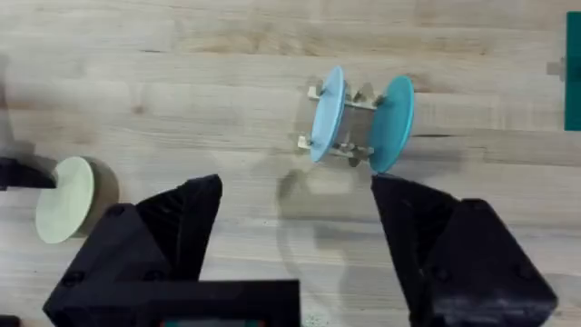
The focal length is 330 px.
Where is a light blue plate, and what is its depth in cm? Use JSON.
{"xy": [331, 103], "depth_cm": 37.2}
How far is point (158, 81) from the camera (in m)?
0.467
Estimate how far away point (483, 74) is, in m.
0.449
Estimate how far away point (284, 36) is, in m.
0.462
